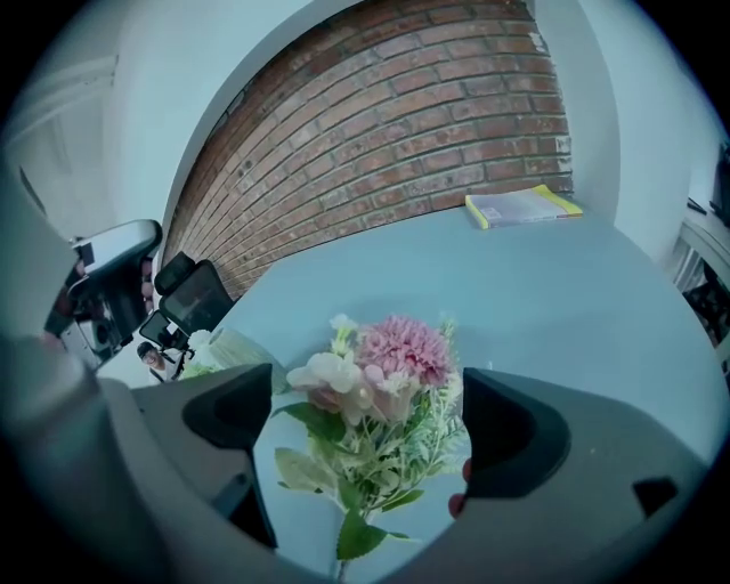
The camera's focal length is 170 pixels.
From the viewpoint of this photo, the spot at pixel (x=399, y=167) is 44.2 centimeters away.
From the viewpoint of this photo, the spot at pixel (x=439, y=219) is 44.8 centimeters away.
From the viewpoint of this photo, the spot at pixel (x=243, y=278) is 110.3 centimeters away.
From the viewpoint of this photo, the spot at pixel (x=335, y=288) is 39.2 centimeters away.
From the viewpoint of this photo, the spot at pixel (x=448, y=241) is 34.8 centimeters away.
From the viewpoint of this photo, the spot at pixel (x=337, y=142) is 43.2 centimeters away.
